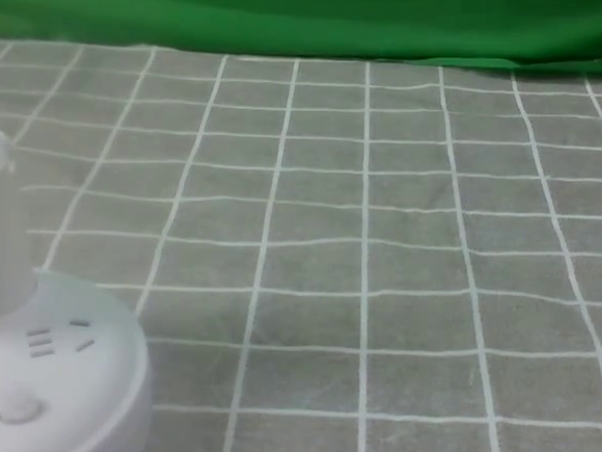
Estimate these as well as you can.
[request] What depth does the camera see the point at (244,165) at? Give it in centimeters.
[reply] 50.1 cm
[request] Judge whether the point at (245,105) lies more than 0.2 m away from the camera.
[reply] yes
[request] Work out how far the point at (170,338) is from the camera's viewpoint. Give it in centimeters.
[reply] 38.5 cm
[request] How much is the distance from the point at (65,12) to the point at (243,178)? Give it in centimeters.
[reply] 21.8 cm
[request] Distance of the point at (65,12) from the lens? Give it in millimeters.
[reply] 632 mm
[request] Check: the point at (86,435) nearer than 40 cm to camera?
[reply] yes
